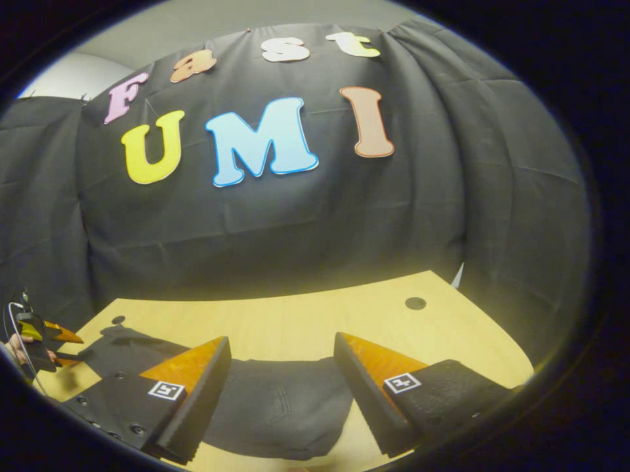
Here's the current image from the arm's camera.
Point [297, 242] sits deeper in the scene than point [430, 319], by 28.8 cm.
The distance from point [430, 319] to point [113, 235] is 114.3 cm.
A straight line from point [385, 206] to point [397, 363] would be 64.1 cm long.
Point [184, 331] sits 37.6 cm from the camera.
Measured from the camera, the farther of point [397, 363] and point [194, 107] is point [194, 107].
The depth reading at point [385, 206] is 67.1 cm.
